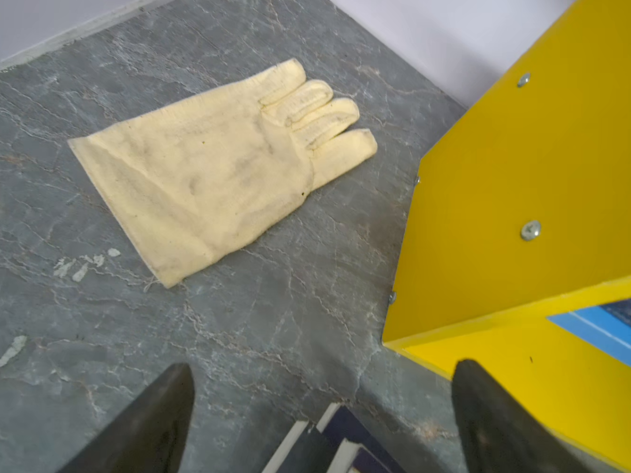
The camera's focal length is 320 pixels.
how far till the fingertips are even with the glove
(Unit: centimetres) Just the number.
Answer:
19.0
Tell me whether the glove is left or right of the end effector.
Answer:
left
